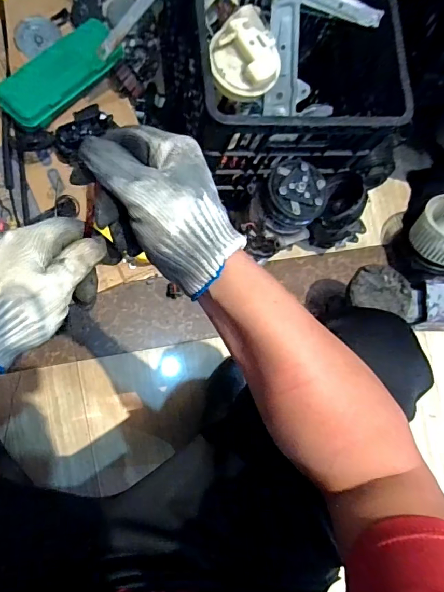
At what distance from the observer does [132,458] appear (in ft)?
2.36

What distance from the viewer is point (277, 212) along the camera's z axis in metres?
0.78

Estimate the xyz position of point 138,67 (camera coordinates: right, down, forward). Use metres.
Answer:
(-0.192, -0.457, 0.913)

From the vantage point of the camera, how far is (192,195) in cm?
28.0

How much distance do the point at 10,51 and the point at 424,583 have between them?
1117 millimetres

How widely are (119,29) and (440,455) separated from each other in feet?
3.63

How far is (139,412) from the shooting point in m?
0.76

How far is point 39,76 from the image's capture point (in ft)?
2.71

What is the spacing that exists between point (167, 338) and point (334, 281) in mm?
419

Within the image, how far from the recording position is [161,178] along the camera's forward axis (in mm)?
274

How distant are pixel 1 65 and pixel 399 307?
96.4cm

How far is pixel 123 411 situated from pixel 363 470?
1.849ft

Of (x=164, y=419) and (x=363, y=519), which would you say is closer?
(x=363, y=519)

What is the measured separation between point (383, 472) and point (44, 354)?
641 mm

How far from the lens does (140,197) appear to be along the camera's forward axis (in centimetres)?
27.4

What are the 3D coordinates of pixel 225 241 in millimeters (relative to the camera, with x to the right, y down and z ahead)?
(-2, -32, 291)

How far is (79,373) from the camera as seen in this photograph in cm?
73.8

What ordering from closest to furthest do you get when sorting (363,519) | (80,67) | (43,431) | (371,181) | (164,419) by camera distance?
(363,519)
(43,431)
(164,419)
(80,67)
(371,181)

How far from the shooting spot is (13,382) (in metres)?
0.69

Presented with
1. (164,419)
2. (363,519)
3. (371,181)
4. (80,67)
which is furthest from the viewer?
(371,181)

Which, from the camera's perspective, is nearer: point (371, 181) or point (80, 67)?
point (80, 67)

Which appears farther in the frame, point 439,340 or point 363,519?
point 439,340

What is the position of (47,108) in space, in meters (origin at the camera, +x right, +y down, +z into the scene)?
(-0.359, -0.357, 0.814)
